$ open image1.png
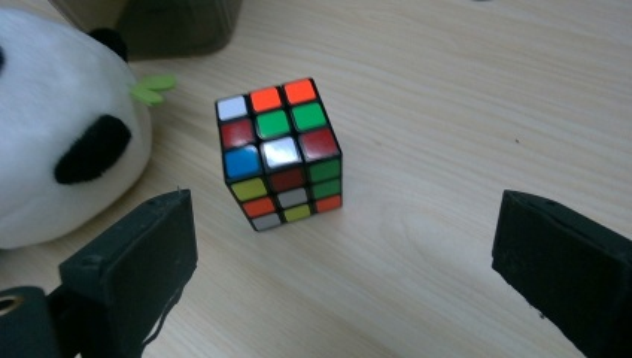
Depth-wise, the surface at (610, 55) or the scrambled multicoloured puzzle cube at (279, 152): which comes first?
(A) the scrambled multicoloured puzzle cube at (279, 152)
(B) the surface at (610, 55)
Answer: A
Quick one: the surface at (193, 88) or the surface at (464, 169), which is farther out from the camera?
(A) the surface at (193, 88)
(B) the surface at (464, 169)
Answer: A
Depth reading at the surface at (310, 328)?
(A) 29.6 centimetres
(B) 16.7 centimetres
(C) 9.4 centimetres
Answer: B
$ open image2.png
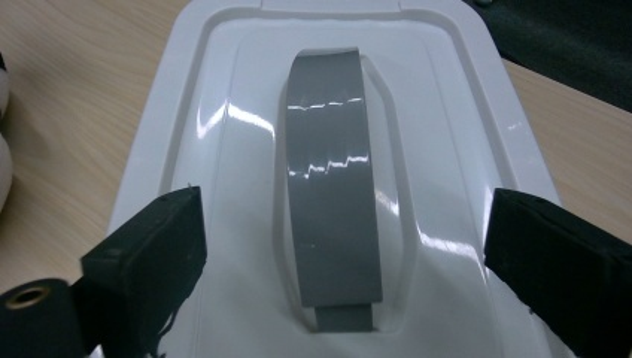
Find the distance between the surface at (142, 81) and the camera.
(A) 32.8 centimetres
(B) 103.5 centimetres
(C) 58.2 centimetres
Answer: A
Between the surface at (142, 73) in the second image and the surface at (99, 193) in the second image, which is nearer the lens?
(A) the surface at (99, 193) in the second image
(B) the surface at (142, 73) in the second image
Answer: A
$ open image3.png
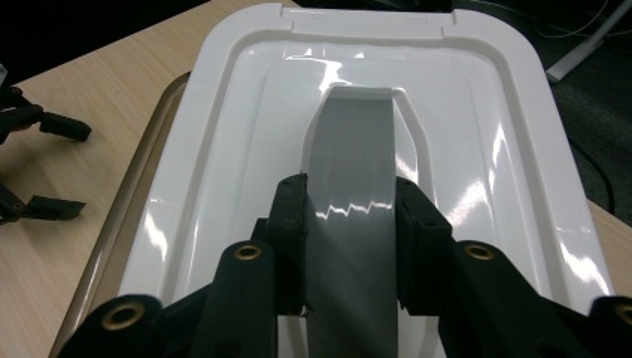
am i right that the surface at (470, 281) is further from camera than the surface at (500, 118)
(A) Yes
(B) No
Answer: B
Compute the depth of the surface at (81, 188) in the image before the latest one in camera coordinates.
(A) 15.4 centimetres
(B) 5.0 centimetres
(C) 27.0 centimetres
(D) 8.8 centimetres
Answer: C
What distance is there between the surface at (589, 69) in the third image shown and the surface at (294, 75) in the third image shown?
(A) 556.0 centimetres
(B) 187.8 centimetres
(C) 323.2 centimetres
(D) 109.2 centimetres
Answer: B
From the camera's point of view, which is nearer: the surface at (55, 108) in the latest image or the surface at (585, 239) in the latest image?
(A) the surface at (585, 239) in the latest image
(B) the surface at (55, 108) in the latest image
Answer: A
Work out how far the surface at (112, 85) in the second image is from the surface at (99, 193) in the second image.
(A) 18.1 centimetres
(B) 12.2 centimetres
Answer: B
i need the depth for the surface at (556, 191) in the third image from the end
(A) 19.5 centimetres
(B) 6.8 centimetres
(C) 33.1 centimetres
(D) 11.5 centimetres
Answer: A
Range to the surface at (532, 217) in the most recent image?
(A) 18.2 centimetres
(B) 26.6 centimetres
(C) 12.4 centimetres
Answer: C
